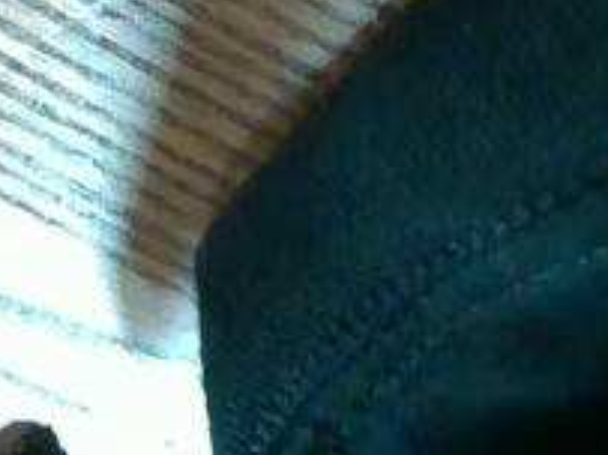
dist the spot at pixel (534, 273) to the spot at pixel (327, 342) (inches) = 0.8
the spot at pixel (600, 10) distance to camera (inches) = 2.8
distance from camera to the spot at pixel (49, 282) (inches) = 4.2
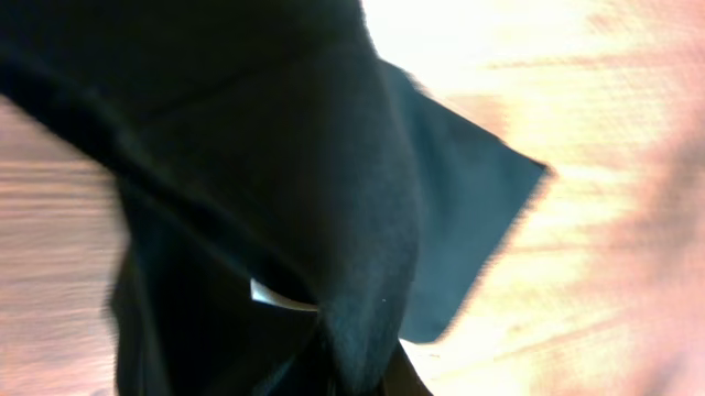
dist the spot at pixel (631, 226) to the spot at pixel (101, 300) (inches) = 18.4
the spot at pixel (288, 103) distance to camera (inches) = 9.3
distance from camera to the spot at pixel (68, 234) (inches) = 8.5
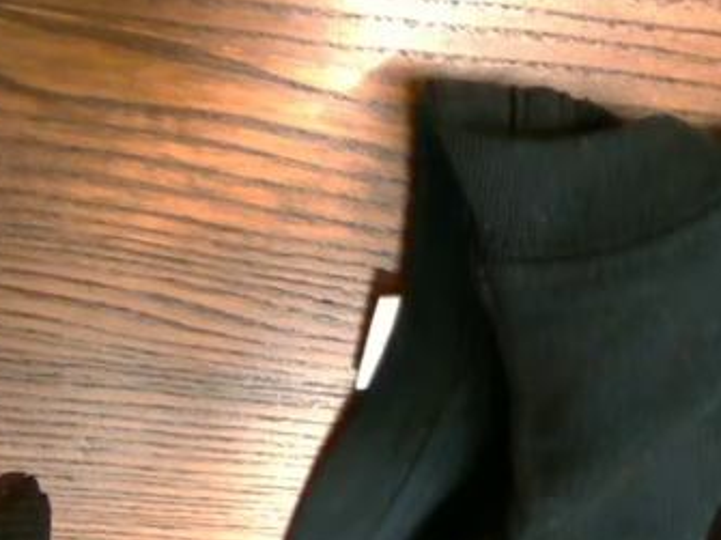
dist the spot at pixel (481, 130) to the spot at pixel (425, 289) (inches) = 1.5
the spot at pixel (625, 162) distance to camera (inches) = 5.8
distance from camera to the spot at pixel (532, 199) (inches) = 5.8
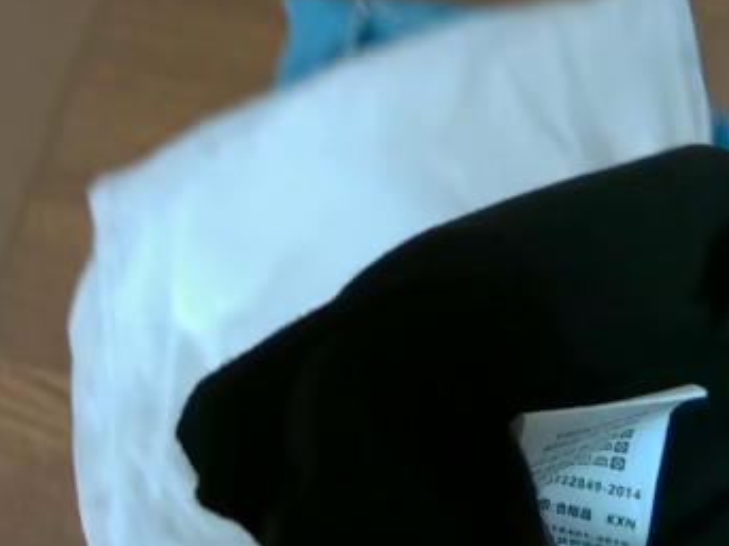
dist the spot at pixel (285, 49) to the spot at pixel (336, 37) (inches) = 1.9
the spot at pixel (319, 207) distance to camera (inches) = 11.1
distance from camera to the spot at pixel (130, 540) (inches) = 11.9
